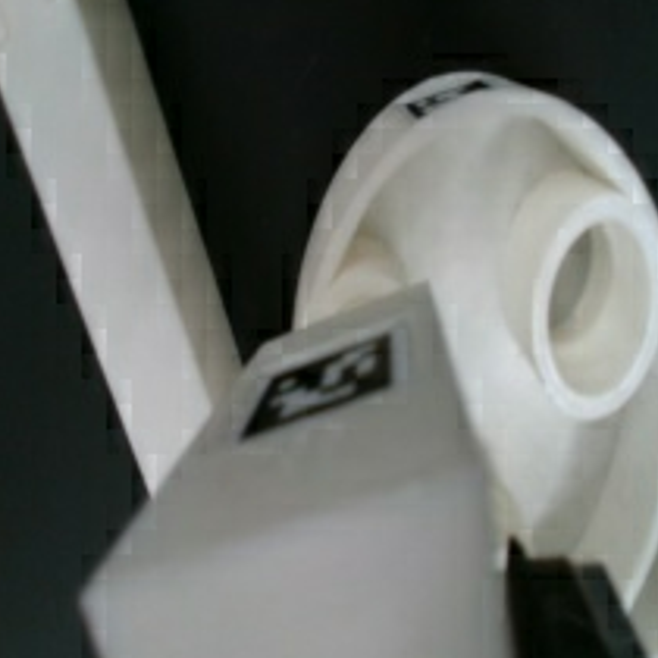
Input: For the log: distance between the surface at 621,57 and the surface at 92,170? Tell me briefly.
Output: Just about 0.132 meters.
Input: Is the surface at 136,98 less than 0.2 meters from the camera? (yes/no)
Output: yes
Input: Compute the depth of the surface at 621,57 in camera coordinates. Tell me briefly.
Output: 0.131 meters or so.
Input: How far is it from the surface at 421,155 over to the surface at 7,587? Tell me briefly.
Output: I get 0.148 meters.
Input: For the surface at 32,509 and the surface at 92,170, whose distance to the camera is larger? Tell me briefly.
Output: The surface at 32,509, it's more distant.
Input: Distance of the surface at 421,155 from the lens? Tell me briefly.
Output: Estimated at 0.121 meters.
